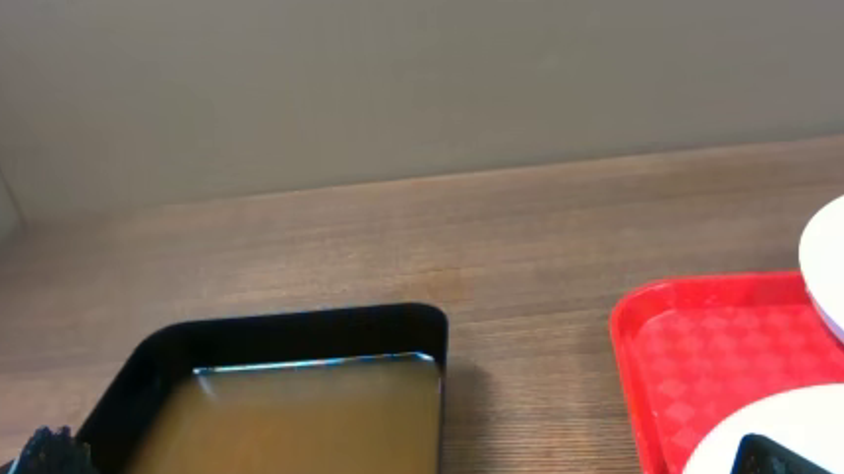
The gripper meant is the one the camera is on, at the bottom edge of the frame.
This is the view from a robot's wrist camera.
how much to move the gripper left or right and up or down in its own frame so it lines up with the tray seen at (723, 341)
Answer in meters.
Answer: 0.173 m to the right; 0.132 m down
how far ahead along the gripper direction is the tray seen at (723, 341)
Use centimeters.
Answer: around 22.5 cm
